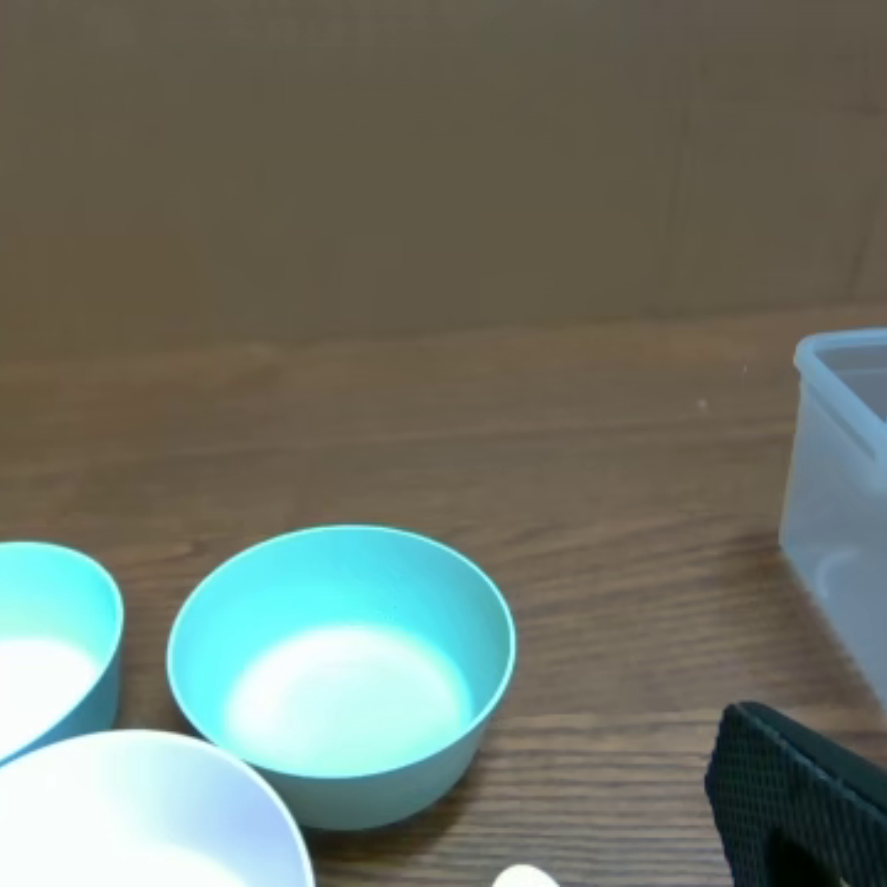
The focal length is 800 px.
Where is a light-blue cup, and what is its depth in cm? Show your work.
Location: (341, 639)
Opposite edges: (237, 558), (467, 766)
Size in pixels = sqrt((467 - 237)^2 + (766 - 558)^2) = 310 px
True size ≈ 11.6 cm
Distance = focal length * true size / size in pixels = 800 * 11.6 / 310 = 29.9 cm
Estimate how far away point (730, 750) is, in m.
0.092
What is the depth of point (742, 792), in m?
0.089
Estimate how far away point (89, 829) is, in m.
0.244
